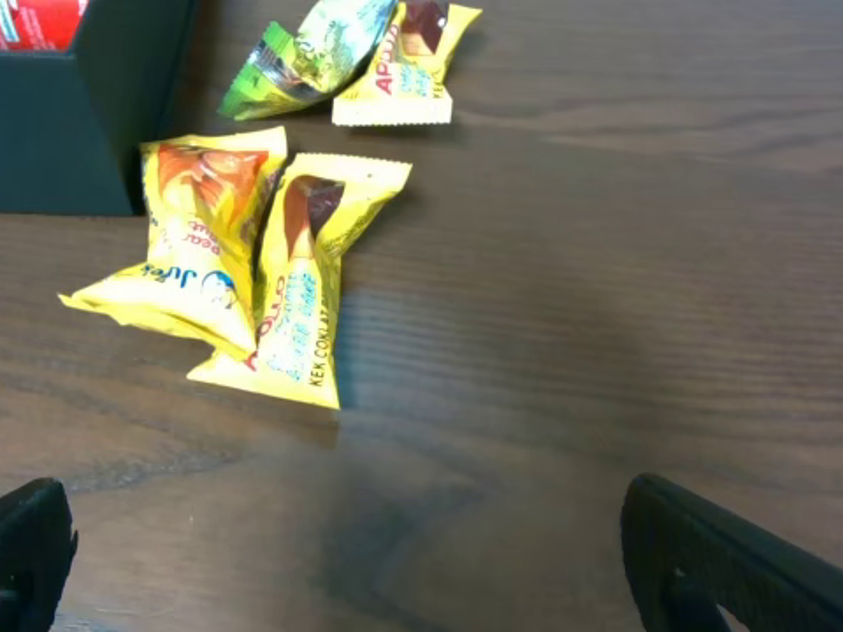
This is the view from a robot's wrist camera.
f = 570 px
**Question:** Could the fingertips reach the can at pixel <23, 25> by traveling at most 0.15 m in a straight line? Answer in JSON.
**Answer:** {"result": false}

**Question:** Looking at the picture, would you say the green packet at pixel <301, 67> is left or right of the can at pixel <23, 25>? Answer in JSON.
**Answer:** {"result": "right"}

